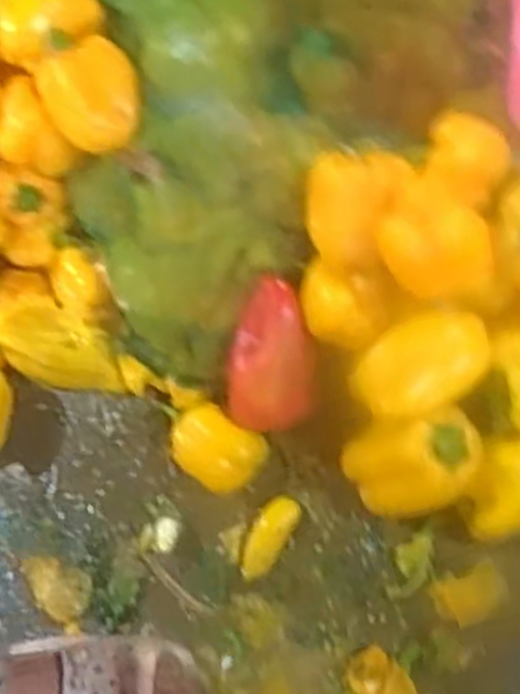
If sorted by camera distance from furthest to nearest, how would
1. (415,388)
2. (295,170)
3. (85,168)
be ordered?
(85,168)
(295,170)
(415,388)

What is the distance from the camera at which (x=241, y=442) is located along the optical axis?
758mm

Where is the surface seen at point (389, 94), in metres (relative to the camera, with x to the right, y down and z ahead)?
(0.106, -0.203, 0.725)

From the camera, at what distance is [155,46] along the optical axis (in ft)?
2.463

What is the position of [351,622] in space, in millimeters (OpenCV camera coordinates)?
(79, 238, 723)

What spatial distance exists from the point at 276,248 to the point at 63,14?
0.840ft

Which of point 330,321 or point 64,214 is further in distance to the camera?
point 64,214

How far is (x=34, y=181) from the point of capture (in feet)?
2.661

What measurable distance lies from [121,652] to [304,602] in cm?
16.1

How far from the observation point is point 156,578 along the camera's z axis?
2.542ft

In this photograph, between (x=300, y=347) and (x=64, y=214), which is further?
(x=64, y=214)

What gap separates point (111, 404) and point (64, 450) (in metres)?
0.063

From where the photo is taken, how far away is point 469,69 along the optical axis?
734 mm

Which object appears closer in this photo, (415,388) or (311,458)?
(415,388)

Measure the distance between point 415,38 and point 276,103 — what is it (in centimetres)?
12.5

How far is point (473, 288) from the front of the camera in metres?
0.656

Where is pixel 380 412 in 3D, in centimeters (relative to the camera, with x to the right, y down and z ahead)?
(9.4, 5.1, 66.9)

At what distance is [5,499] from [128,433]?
5.12 inches

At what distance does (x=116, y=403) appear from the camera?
84.1cm

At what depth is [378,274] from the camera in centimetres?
68.1

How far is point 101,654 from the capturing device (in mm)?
713

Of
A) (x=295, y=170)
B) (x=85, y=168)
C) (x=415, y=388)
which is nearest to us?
(x=415, y=388)

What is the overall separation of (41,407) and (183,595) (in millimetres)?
234
